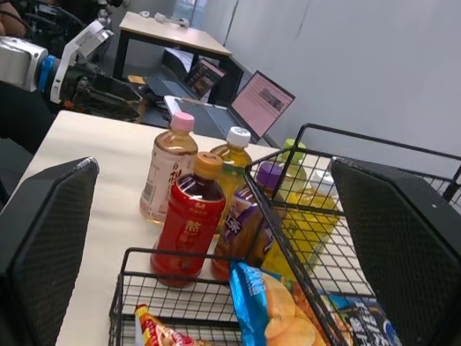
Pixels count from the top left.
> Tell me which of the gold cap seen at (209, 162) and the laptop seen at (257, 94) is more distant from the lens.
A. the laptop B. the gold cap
A
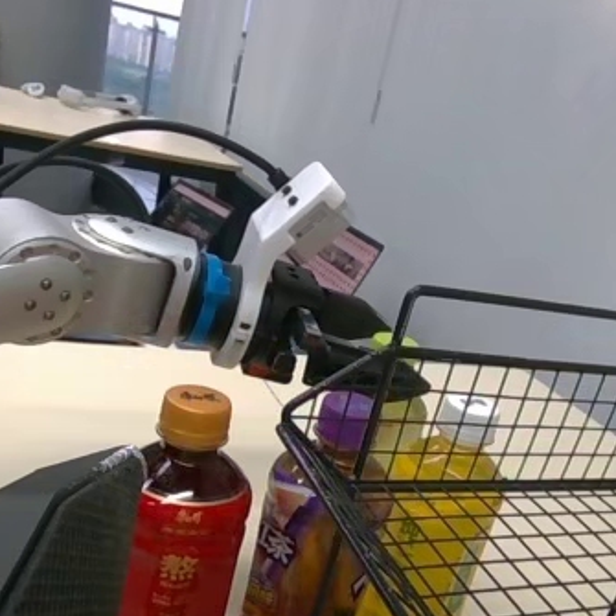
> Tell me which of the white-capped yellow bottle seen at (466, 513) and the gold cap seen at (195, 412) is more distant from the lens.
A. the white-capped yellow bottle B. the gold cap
A
